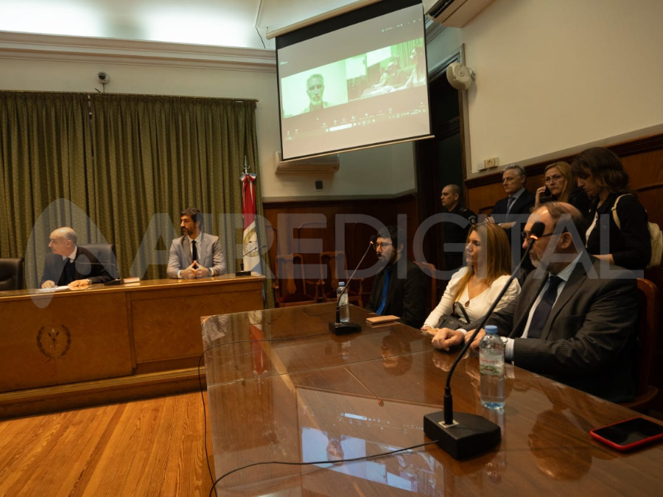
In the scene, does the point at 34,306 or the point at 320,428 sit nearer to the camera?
the point at 320,428

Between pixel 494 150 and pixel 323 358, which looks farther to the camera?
pixel 494 150

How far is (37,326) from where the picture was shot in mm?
2793

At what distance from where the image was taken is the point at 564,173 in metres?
2.60

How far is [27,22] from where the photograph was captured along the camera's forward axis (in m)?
4.83

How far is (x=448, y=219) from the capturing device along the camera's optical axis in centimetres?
386

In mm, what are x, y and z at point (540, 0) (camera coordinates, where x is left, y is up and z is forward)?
(-1526, 1812, 3108)

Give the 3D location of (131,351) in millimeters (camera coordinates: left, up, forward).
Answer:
(1393, -719, 2987)

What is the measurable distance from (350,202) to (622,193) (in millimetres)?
4135

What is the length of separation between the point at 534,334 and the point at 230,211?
4565mm

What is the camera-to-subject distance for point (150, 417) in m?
2.69

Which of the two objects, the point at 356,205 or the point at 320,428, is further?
the point at 356,205

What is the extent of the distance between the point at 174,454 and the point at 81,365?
3.76 ft

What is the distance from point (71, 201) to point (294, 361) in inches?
183

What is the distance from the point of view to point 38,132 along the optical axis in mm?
4911

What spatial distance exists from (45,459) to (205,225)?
3512 mm

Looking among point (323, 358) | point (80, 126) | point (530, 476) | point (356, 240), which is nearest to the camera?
point (530, 476)

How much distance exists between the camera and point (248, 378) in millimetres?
1346

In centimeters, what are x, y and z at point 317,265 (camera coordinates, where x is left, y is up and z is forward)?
(19, -23, 574)

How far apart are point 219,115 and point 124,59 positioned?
4.08 ft

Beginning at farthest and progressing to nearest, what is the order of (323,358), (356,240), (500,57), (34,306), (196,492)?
(356,240) > (500,57) > (34,306) > (196,492) > (323,358)

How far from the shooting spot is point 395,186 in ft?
20.0

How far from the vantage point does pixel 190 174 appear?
5380 millimetres
